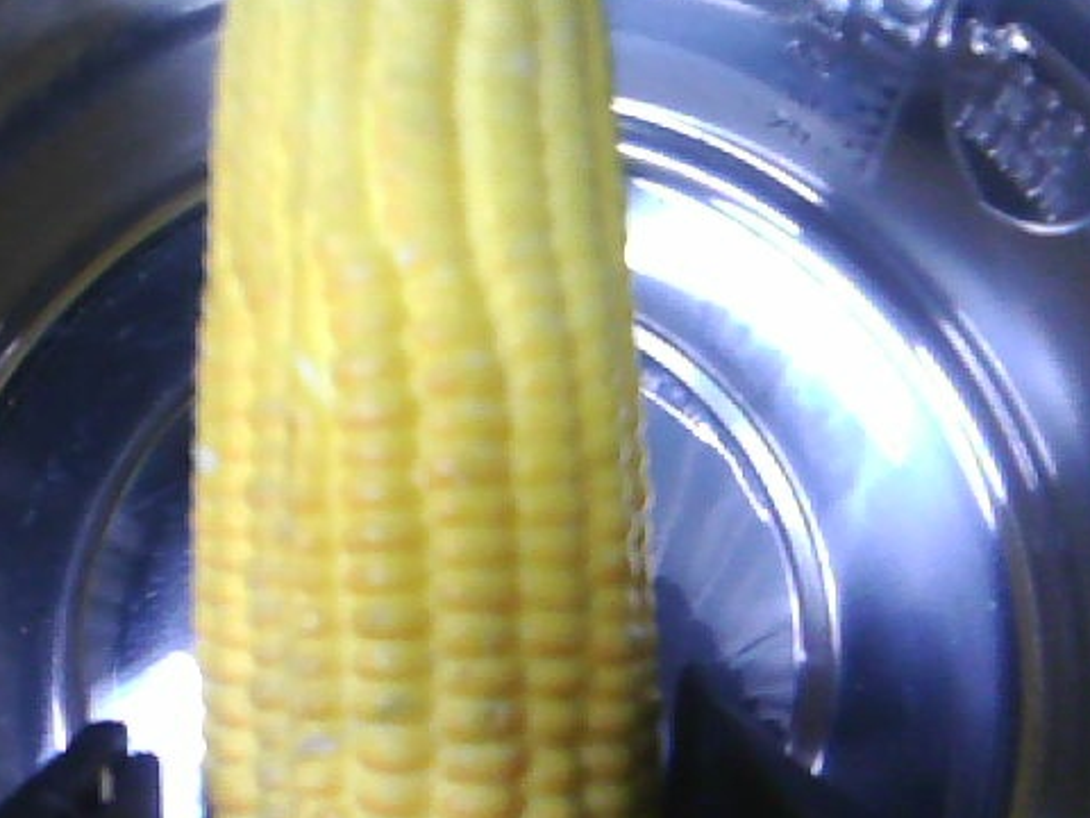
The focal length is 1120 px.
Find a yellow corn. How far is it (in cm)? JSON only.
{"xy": [425, 598], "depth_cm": 9.8}
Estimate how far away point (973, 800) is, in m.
0.15
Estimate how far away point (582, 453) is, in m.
0.10
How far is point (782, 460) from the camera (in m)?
0.17
